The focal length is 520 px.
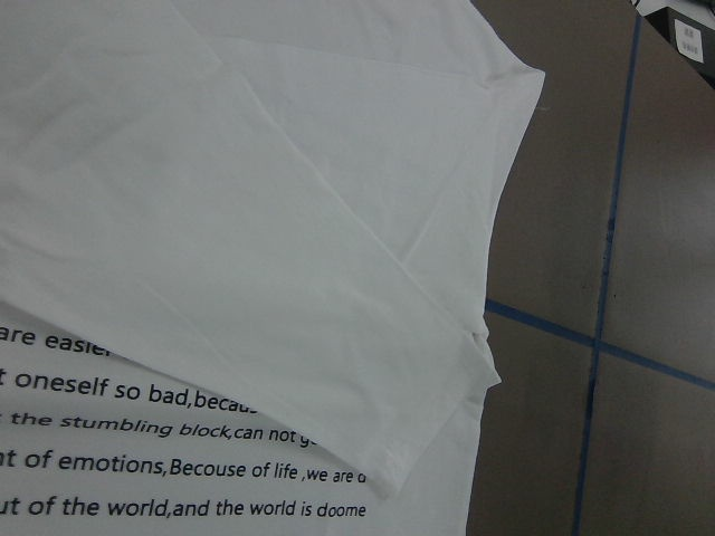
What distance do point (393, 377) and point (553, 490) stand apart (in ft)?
0.737

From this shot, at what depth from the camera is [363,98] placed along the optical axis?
1.245ft

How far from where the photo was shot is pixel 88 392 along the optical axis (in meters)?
0.270

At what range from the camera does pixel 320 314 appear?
349 millimetres

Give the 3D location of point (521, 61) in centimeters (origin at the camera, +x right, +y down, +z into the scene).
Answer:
(15.1, -19.4, 48.2)

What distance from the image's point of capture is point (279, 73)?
34.3 centimetres

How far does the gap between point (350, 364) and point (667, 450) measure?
0.458 metres

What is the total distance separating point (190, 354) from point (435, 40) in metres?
0.310

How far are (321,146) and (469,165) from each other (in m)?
0.144

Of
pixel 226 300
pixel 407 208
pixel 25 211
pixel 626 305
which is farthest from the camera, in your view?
pixel 626 305

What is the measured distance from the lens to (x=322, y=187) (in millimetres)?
356

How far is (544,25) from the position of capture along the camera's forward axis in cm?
50.5

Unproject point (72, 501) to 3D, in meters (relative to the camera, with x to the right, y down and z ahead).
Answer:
(-0.147, 0.119, 0.267)

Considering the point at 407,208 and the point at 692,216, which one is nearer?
the point at 407,208

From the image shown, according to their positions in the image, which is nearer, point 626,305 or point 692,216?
point 626,305

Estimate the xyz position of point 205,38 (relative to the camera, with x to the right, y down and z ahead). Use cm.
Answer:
(-9.3, -14.1, 31.5)

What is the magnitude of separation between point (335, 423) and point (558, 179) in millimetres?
325

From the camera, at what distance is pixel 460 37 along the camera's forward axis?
1.442 ft

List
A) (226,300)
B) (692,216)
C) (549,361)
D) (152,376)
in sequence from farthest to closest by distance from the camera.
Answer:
(692,216)
(549,361)
(226,300)
(152,376)

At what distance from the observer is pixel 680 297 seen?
63.2 cm

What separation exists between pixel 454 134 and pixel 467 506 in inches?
11.96

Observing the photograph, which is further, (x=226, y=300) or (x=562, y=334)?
(x=562, y=334)

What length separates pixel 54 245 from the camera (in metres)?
0.266
